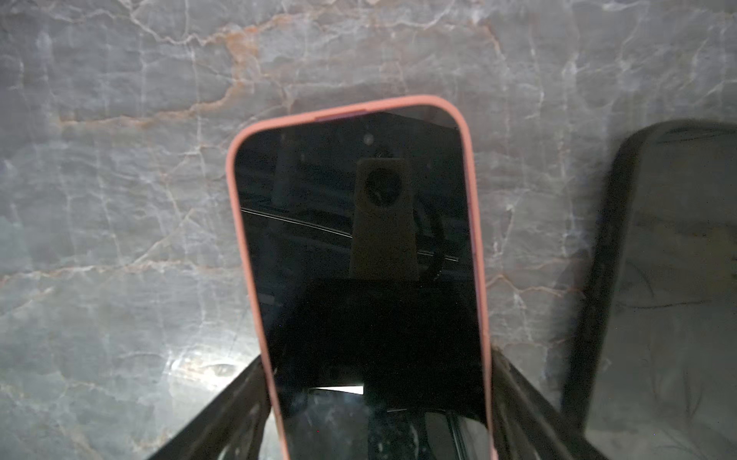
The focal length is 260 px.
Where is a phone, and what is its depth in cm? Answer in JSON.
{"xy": [354, 198], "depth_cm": 8.3}
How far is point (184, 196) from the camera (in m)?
0.091
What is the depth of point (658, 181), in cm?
8.0
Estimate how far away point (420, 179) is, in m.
0.081
